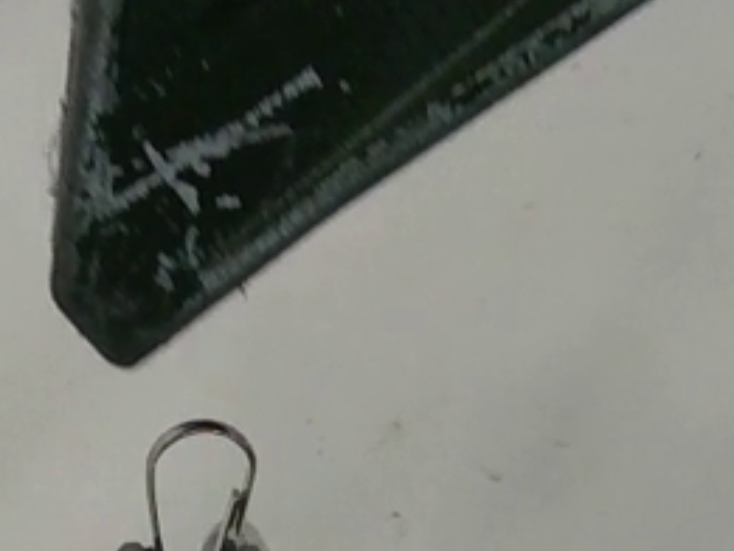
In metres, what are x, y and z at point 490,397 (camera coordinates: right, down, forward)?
(0.051, 0.052, 0.474)

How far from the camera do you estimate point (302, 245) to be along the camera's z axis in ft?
1.817

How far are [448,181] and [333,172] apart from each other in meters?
0.446

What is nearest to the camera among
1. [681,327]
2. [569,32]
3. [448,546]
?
[569,32]

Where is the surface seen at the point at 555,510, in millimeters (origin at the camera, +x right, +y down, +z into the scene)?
(73, 92, 437)

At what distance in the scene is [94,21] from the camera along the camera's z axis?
4.14 inches

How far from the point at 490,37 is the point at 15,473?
456 mm

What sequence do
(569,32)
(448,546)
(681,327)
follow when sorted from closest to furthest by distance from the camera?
(569,32) < (448,546) < (681,327)

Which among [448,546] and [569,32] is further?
[448,546]

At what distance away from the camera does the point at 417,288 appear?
0.520 m

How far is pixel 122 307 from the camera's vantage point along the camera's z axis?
0.111m

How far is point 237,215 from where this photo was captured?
11.2 cm

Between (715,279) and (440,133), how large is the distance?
0.398m

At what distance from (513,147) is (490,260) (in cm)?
6.8

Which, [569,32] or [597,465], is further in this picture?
[597,465]

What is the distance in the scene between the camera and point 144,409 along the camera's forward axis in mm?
518

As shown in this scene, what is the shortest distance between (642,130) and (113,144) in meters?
0.464

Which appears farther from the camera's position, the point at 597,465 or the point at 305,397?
the point at 305,397

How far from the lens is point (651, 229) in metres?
0.508

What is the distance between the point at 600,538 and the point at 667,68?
0.244 meters

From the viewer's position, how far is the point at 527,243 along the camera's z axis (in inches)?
20.48

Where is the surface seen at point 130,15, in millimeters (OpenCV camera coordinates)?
(-22, -24, 105)

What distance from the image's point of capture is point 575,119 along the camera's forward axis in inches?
21.97
